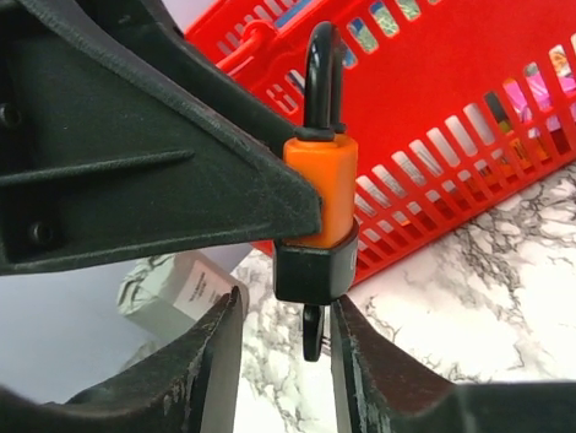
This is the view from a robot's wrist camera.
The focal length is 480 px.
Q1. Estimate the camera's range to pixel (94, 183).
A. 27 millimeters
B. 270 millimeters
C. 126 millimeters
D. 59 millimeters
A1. C

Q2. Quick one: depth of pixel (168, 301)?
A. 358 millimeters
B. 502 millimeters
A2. B

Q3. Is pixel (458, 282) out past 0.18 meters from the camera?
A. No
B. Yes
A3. B

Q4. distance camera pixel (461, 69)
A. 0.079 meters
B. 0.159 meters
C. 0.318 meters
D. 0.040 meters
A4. C

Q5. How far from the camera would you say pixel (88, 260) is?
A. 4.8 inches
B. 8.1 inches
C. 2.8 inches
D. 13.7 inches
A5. A

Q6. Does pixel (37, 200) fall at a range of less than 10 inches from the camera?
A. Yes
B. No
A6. A

